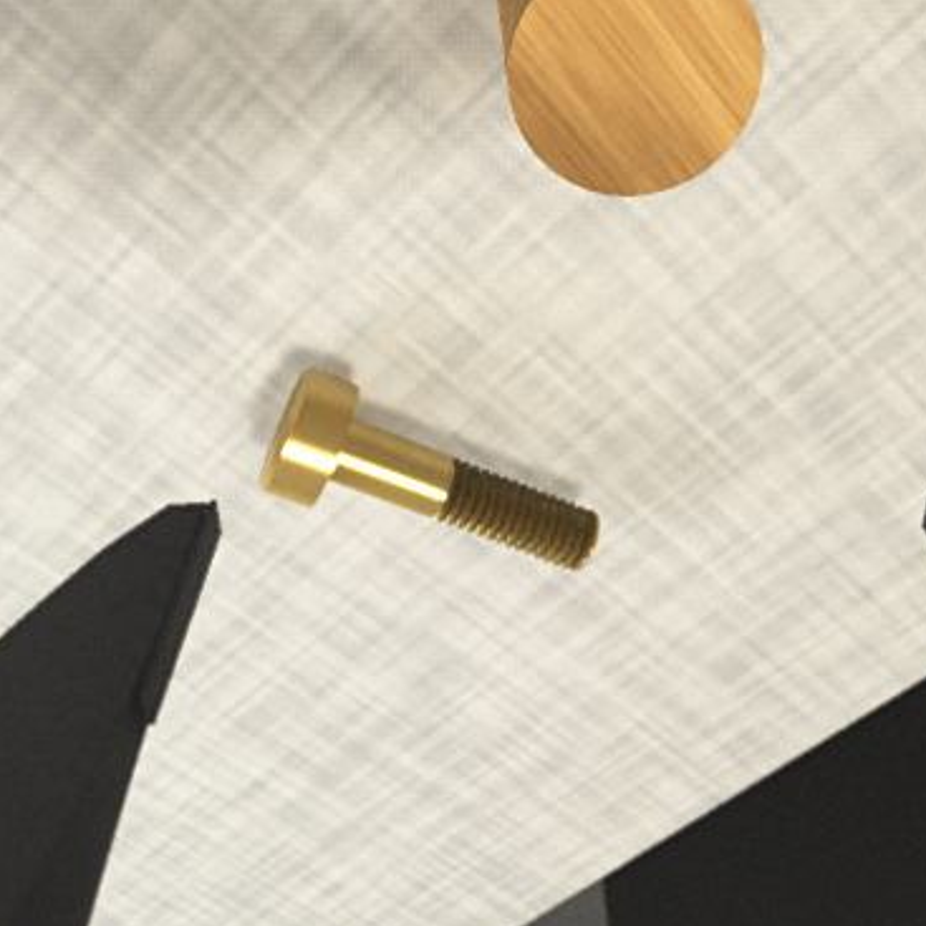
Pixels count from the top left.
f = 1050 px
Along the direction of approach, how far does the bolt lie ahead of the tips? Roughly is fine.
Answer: Approximately 15 centimeters.
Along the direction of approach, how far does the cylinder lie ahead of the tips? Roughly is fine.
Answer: Approximately 9 centimeters.
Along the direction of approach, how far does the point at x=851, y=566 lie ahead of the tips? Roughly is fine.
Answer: Approximately 18 centimeters.
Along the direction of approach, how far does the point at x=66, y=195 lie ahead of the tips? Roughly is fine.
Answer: Approximately 18 centimeters.
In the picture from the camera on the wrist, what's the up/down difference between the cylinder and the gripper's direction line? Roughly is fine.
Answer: Nudge it 3 centimeters up.
